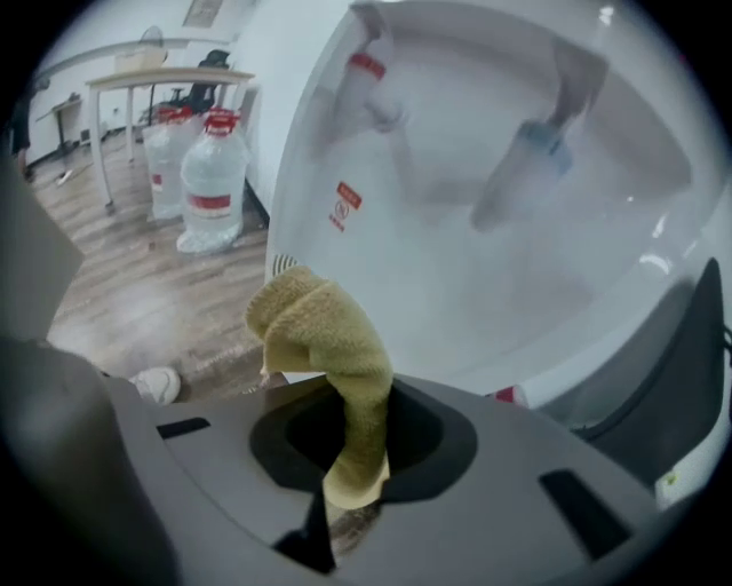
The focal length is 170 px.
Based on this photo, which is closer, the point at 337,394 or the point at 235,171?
the point at 337,394

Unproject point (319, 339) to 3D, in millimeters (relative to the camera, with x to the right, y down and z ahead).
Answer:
(-22, 22, 76)

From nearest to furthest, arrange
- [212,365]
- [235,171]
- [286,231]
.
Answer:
[286,231]
[212,365]
[235,171]

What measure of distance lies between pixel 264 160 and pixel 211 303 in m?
0.74

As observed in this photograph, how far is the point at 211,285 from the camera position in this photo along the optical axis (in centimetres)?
53.2

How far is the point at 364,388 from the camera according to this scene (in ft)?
0.26

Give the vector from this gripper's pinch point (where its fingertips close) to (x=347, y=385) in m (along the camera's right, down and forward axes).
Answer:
(-0.004, -0.005, -0.026)

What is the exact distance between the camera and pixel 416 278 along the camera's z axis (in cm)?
14.0

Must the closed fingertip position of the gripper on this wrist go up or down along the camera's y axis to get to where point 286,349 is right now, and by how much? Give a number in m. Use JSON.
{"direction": "up", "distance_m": 0.023}

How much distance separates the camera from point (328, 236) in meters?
0.18

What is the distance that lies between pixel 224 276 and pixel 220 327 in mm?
222

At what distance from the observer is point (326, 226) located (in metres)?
0.18

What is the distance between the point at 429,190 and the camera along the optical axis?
111 millimetres

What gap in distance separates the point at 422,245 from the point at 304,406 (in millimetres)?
127

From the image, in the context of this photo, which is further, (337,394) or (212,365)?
(212,365)

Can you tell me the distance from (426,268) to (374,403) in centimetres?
10.1

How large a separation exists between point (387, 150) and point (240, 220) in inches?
33.94

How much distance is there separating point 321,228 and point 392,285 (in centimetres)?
10.0

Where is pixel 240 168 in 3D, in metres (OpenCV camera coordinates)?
(-0.492, -0.468, 0.503)

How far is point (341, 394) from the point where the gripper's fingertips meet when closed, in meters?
0.03

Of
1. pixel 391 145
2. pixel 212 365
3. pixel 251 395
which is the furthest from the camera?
pixel 212 365

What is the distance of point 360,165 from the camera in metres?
0.13

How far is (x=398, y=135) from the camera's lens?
0.10m

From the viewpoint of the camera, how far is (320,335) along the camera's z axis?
7.6cm

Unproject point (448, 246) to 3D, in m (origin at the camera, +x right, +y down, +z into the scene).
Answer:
(0.059, -0.031, 0.119)

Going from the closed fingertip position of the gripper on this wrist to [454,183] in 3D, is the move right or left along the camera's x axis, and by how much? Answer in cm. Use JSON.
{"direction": "right", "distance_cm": 6.5}

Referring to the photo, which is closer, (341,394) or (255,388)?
(341,394)
